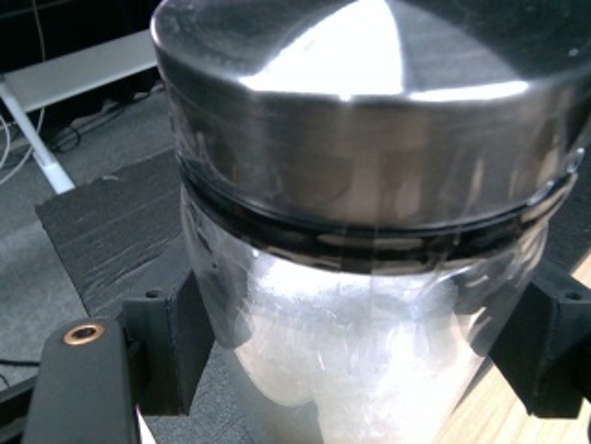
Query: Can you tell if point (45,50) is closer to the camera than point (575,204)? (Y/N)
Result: N
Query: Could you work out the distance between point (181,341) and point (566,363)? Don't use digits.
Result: Seventy-one millimetres
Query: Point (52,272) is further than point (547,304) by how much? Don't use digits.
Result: One thousand two hundred one millimetres
